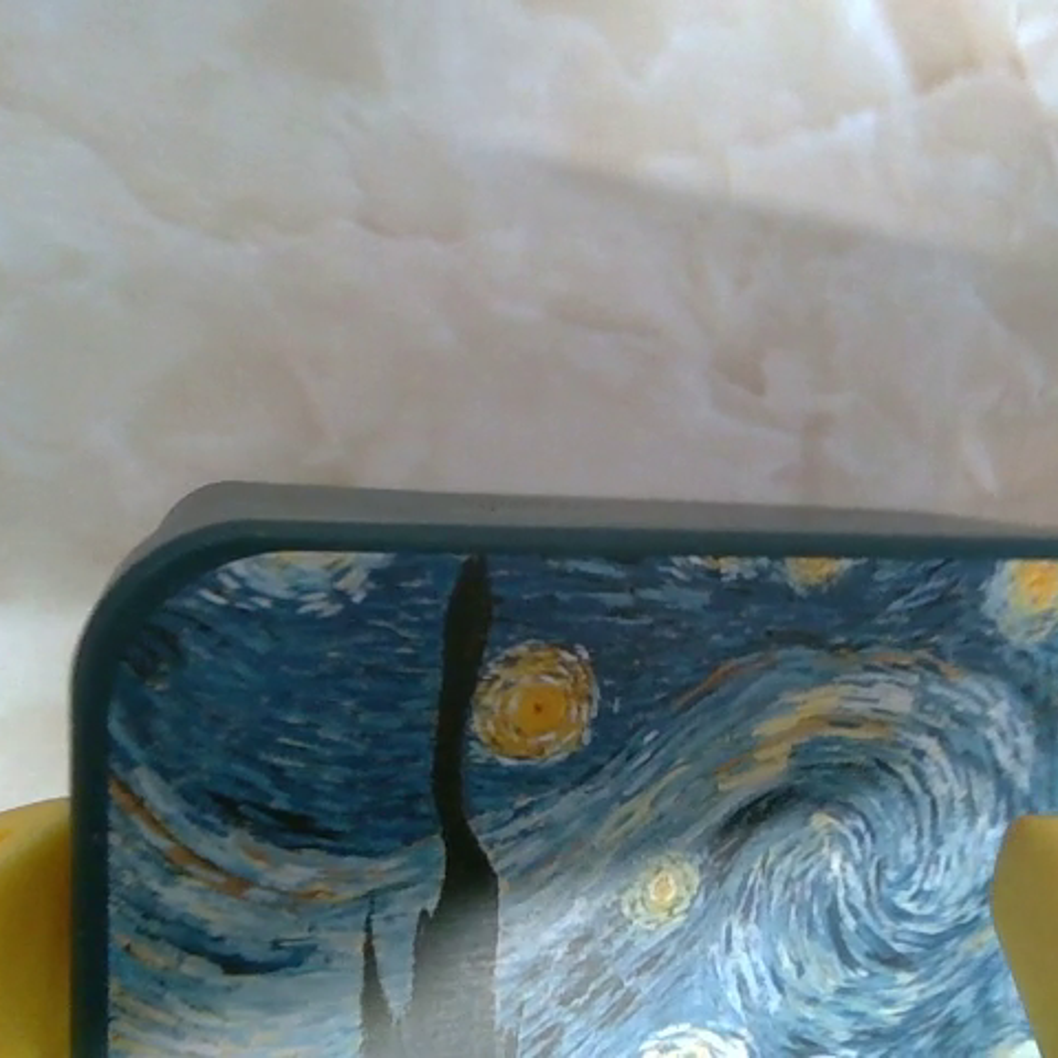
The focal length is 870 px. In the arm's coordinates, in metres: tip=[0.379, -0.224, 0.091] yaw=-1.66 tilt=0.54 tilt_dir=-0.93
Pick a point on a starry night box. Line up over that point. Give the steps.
Starry night box: pixel (461, 776)
Spot straight below the gripper: (563, 852)
Error right in the image ~ -0.013 m
Error up in the image ~ 0.011 m
Image right, in the arm's axes = (cos(yaw), sin(yaw)) = (cos(-1.66), sin(-1.66)) = (-0.089, -0.996)
Image up, in the arm's axes = (-sin(yaw), cos(yaw)) = (0.996, -0.089)
Move = error right * image right + error up * image up = -0.013 * (-0.089, -0.996) + 0.011 * (0.996, -0.089) = (0.012, 0.012) m
Target = tip + move = (0.379, -0.224) + (0.012, 0.012) = (0.391, -0.212) m
Distance to move = sqrt(0.012**2 + 0.012**2) = 0.017 m
Lined up already (within 0.02 m)? 0.017 < 0.02, so yes
